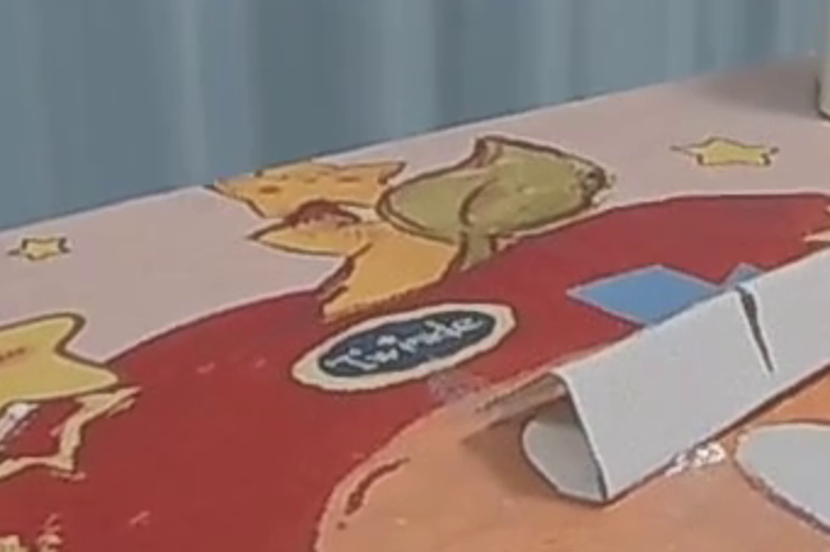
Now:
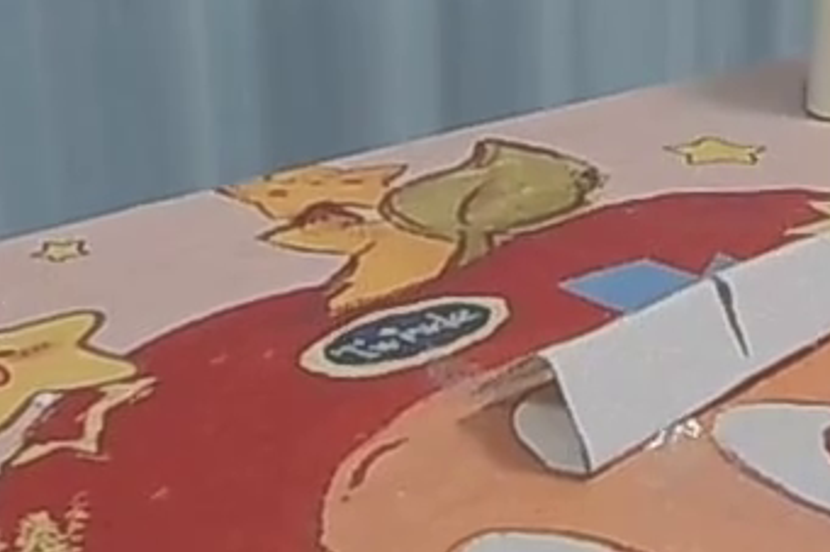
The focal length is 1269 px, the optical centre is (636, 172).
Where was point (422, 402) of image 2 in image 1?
[423, 419]
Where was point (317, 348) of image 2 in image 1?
[311, 358]
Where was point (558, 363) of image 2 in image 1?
[571, 378]
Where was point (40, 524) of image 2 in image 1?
[8, 549]
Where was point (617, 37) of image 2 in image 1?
[616, 37]
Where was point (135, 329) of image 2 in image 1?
[116, 334]
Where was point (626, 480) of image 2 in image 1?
[646, 508]
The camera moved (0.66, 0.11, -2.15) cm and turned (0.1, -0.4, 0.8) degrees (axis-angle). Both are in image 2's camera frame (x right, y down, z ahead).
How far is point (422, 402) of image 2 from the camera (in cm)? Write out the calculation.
Match in image 1: (423, 419)
Lens distortion: small
Without the rotation = (423, 419) rotated by (-0.1, 0.4, -0.8) degrees = (436, 424)
Parallax in y = 424 − 402 = 22 px
Pixels from centre = 424 − 172 = 252 px
Depth = (focal length × move down − pixels from centre × move ahead) / parallax = (1269 × 0.11 − 252 × (-2.15)) / 22 = (139.59 − (-541.8)) / 22 = 681.39 / 22 = 31.0 cm
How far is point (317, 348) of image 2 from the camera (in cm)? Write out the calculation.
Match in image 1: (311, 358)
Lens distortion: small
Without the rotation = (311, 358) rotated by (-0.1, 0.4, -0.8) degrees = (323, 364)
Parallax in y = 364 − 348 = 16 px
Pixels from centre = 364 − 172 = 192 px
Depth = (focal length × move down − pixels from centre × move ahead) / parallax = (1269 × 0.11 − 192 × (-2.15)) / 16 = (139.59 − (-412.8)) / 16 = 552.39 / 16 = 34.5 cm
